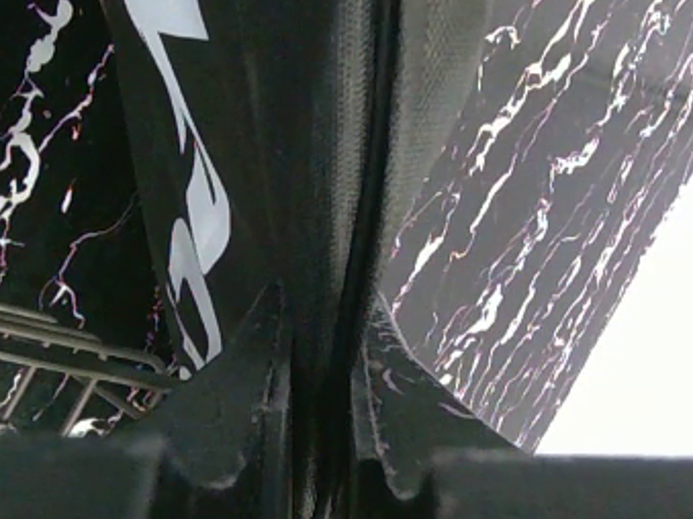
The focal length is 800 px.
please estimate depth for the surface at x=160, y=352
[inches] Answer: 15.2 in
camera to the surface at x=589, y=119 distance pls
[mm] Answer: 610 mm
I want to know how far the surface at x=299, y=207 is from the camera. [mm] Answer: 108 mm
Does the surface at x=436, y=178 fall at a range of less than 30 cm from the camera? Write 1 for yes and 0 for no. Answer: 0
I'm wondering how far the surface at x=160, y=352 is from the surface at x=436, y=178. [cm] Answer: 20.5 cm
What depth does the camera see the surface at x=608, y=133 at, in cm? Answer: 64.5 cm
